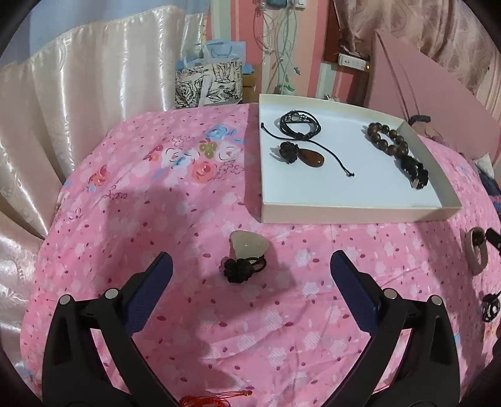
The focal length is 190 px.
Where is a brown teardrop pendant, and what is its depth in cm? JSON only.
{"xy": [308, 156], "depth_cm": 23.6}
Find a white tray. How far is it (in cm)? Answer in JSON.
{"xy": [353, 213], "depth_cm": 16.9}
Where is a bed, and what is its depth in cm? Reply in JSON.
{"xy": [209, 208], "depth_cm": 19.1}
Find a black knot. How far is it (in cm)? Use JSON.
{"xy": [238, 271], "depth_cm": 14.4}
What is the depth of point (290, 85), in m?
0.818
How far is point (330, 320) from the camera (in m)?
0.129
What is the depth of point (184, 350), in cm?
11.1
